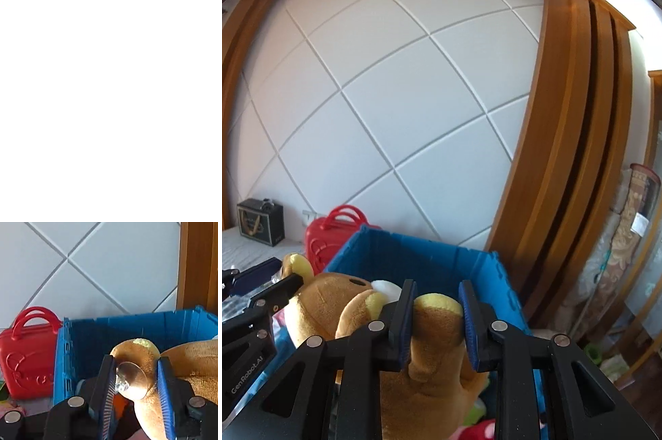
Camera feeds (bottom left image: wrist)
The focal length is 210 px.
Input: Tell me how far it is between the spot at (110, 254) and the open blue crate seen at (121, 333). I need it in centimeters.
Output: About 34.2 centimetres
Input: What is the direct line distance between the red carry case seen at (25, 356) and the spot at (72, 241), in centimeters?
Output: About 43.4 centimetres
Input: how far away is the spot at (140, 254) from the camera in this shot
I need it in centimeters.
Output: About 77.5 centimetres
Input: Give me the depth of the red carry case seen at (25, 356). I need it in centimeters.
Output: About 59.3 centimetres
Input: Say the depth of the open blue crate seen at (121, 333). I need it in centimeters.
Output: About 58.6 centimetres
Input: How far apart, point to point, are the spot at (140, 254) and the spot at (7, 271), in centimeters?
Output: About 52.4 centimetres
Input: I want to know how far the spot at (110, 254) is from the camera. I need it in centimeters.
Output: About 75.7 centimetres
